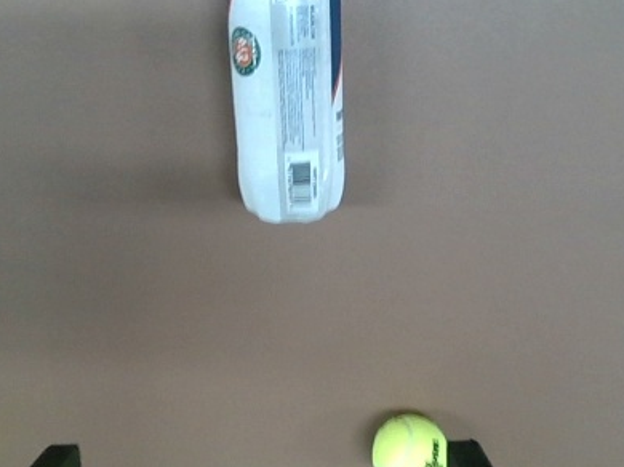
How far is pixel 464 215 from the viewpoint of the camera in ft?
1.59

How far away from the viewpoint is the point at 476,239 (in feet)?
1.61

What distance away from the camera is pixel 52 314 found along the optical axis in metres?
0.53

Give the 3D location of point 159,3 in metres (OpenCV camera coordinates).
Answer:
(-0.107, -0.160, 0.428)

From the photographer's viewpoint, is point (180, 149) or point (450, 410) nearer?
point (180, 149)

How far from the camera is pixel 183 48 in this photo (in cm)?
44.0

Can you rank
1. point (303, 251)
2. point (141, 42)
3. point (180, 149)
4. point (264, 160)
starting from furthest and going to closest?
point (303, 251) → point (180, 149) → point (141, 42) → point (264, 160)

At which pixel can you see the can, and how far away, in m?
(285, 47), 0.375 m

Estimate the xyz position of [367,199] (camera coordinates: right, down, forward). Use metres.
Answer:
(0.043, -0.027, 0.482)

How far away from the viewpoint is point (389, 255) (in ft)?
1.64

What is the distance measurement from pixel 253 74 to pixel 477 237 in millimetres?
223

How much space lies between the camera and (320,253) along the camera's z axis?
1.647ft

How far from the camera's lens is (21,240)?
1.659ft

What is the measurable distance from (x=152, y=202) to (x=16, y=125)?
0.12m

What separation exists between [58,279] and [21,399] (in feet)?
0.46

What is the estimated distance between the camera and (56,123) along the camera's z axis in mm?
465

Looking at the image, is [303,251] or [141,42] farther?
[303,251]

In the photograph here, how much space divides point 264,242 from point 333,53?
0.17 m
